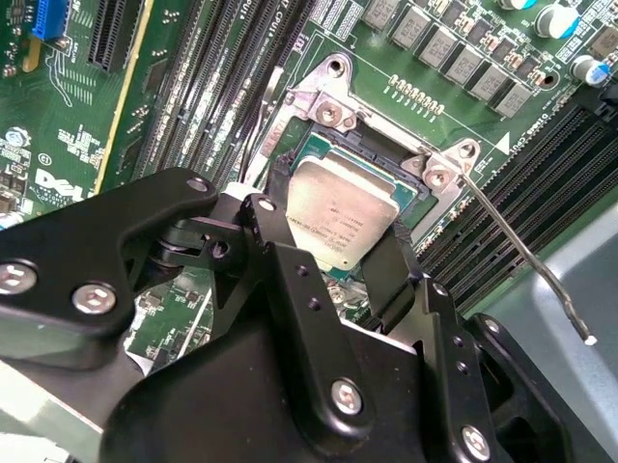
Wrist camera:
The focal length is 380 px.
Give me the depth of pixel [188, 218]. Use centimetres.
Approximately 10.1 centimetres.
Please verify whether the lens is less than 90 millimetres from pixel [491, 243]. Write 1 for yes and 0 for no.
0
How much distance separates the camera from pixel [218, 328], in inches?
Roughly 4.1 inches.
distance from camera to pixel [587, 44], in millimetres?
I'd say 117 millimetres.
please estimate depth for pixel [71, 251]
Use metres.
Maybe 0.068 metres.
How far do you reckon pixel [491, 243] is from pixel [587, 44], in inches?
Straight line: 3.0 inches.
